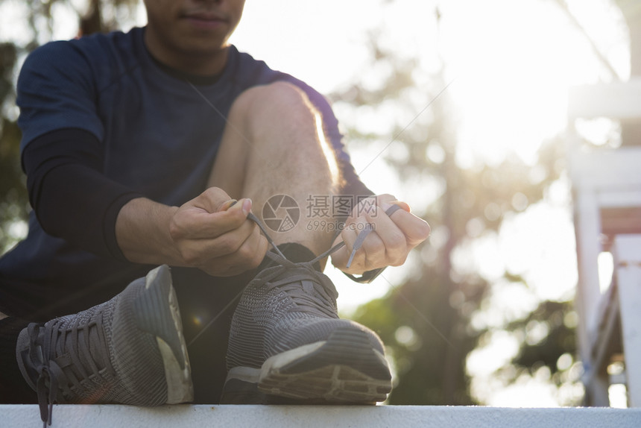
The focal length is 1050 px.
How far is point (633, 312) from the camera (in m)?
1.334
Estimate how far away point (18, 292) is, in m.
1.212
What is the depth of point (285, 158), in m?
1.191
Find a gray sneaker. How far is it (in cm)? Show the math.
Pixel: (300, 344)
Edges: (238, 306), (387, 393)
Apparent size = sqrt((387 - 238)^2 + (393 - 306)^2) = 173 px
Real size: about 16.0 cm
Depth = focal length * real size / apparent size = 1050 * 16.0 / 173 = 97.1 cm
